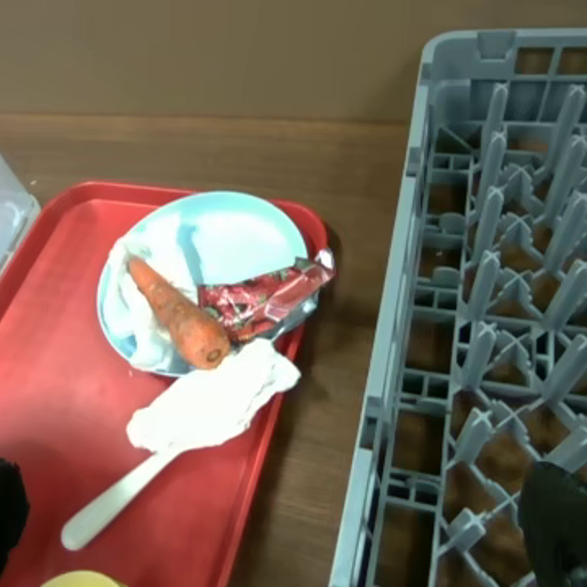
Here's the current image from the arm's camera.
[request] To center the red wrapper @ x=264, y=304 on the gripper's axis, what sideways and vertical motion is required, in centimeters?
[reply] Left 0.5 centimeters / down 10.2 centimeters
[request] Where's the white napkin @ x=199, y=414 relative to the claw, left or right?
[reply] Left
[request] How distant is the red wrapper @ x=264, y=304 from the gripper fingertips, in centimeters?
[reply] About 30.3 centimeters
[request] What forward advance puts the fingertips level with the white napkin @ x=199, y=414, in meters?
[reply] About 0.233 meters
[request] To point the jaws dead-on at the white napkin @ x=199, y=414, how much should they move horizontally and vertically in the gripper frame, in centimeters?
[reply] Left 5.0 centimeters / down 16.4 centimeters
